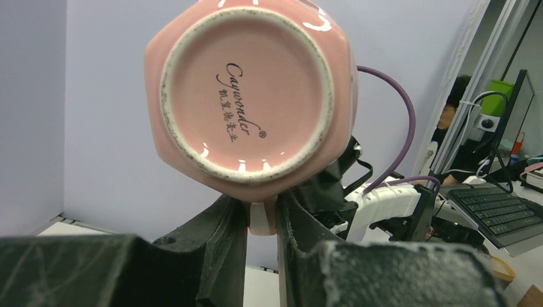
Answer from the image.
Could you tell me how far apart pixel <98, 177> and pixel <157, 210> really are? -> 20.3 centimeters
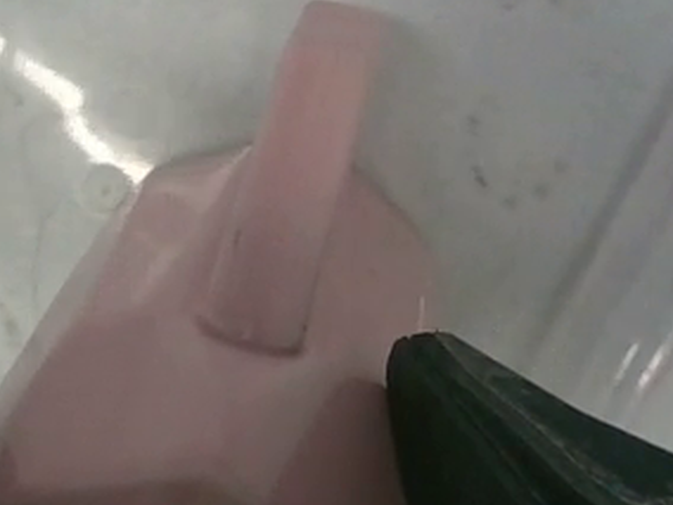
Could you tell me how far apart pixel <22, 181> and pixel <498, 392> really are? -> 15.0 centimeters
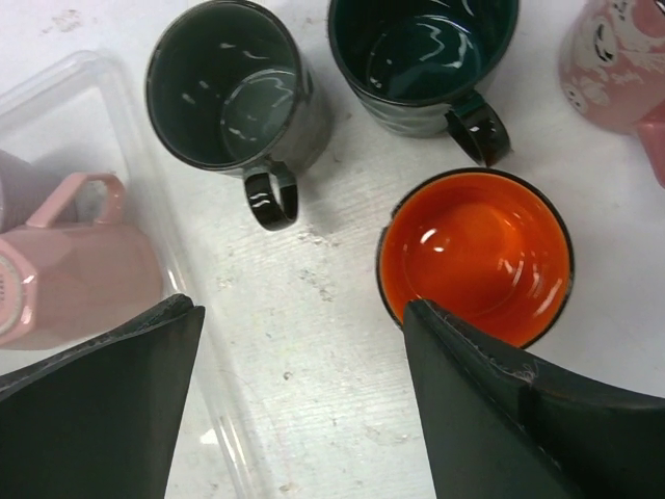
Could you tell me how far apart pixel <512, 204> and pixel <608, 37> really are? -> 8.5 centimeters
